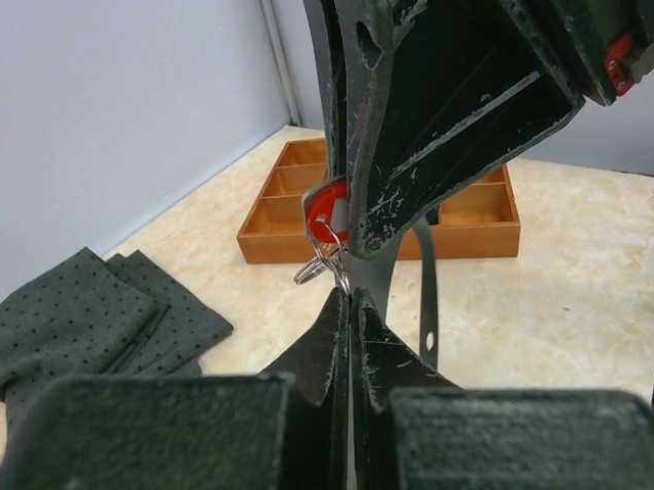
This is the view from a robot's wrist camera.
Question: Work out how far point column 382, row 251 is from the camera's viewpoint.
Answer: Approximately 0.145 m.

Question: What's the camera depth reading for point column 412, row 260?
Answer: Its depth is about 0.543 m.

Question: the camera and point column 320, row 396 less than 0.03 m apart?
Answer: Nope.

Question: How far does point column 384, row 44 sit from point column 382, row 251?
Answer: About 0.074 m apart.

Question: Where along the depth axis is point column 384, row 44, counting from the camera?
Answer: Close to 0.083 m.

